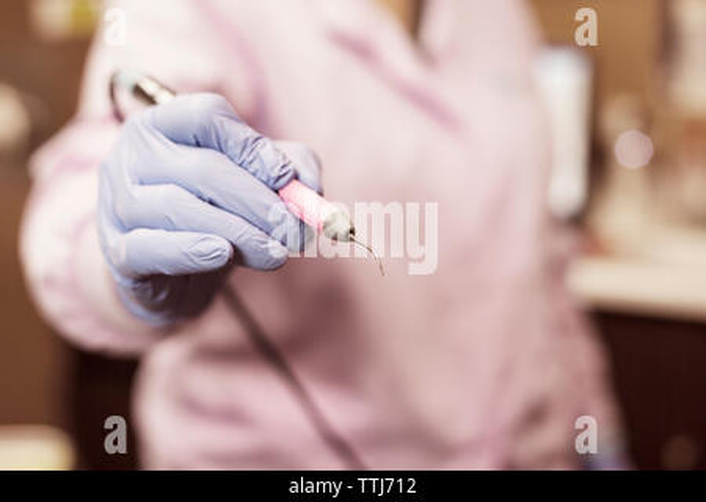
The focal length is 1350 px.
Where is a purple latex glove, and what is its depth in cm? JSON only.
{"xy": [195, 204], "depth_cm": 60.9}
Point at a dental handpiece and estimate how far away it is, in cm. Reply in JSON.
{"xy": [289, 193], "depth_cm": 59.1}
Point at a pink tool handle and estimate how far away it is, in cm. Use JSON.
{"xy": [306, 204], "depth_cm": 57.8}
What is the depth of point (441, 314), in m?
0.898
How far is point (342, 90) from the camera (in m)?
0.858
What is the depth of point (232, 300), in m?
0.835
